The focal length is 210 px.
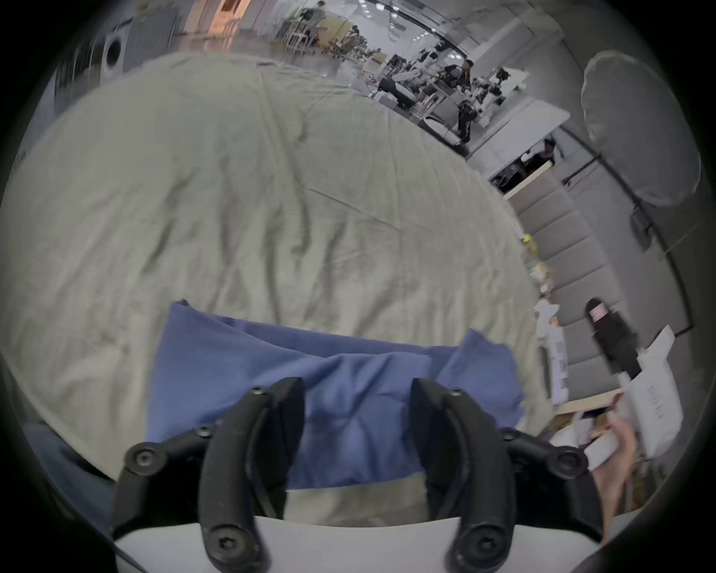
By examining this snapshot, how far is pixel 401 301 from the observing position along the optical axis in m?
0.254

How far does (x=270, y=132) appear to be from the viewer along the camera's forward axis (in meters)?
0.265

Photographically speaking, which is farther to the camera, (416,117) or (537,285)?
(416,117)

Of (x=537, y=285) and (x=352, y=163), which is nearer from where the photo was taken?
(x=352, y=163)

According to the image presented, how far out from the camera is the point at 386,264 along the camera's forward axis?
0.266 metres

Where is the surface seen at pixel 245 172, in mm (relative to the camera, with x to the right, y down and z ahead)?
(-139, -141, 214)

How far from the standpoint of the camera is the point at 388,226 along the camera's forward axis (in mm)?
301

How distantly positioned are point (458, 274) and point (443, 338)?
0.456 feet

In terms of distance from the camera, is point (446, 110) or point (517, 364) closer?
point (517, 364)

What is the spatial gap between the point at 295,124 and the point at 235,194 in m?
0.224

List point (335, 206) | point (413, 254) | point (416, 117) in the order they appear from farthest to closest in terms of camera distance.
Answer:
point (416, 117) > point (413, 254) > point (335, 206)

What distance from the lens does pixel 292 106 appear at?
0.335 m

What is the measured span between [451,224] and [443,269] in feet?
0.504

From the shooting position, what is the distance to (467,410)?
69 millimetres

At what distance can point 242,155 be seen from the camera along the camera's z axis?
221mm

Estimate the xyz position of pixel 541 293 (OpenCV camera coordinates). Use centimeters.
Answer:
(70.8, 2.2, 62.3)

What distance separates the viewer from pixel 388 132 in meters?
0.496

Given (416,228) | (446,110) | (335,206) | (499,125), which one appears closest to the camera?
(335,206)

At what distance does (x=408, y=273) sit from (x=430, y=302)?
5.0 centimetres

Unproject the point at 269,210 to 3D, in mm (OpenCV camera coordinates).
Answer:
(-98, -85, 212)

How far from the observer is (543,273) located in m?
0.620

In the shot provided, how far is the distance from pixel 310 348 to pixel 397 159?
454mm

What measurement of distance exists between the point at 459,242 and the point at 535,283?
20.66 inches
